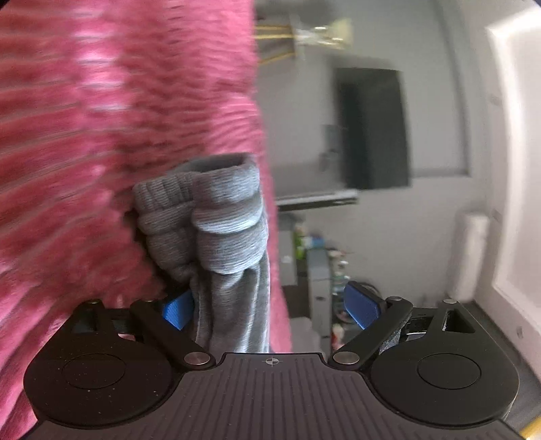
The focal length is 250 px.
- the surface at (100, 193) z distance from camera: 10.2 centimeters
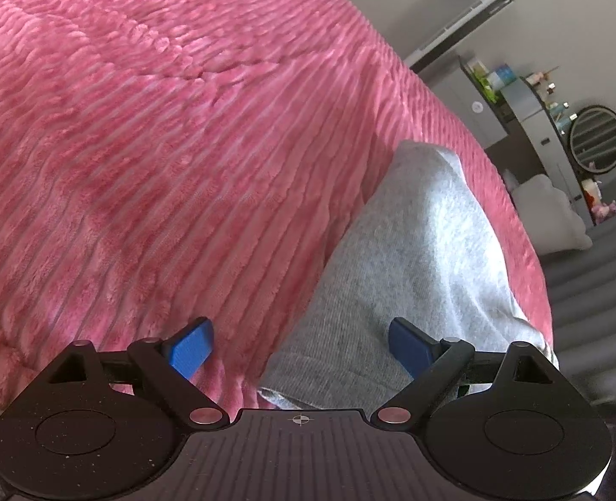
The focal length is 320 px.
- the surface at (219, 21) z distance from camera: 24.6 centimeters
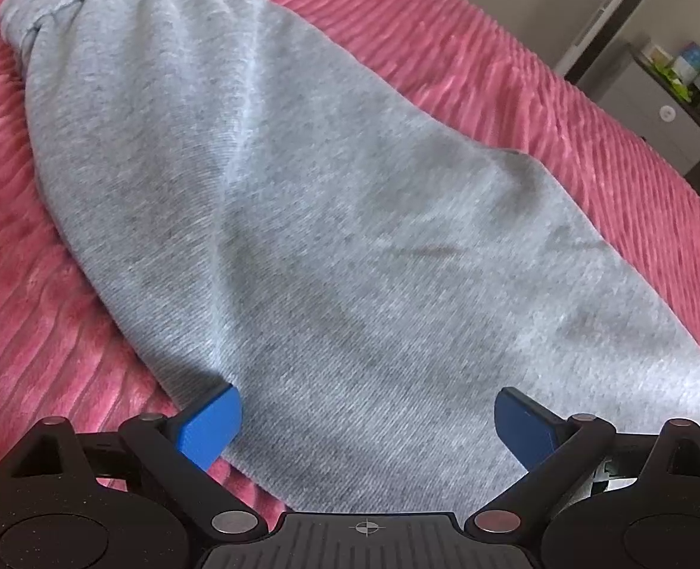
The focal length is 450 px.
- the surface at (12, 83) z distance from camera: 20.3 centimeters
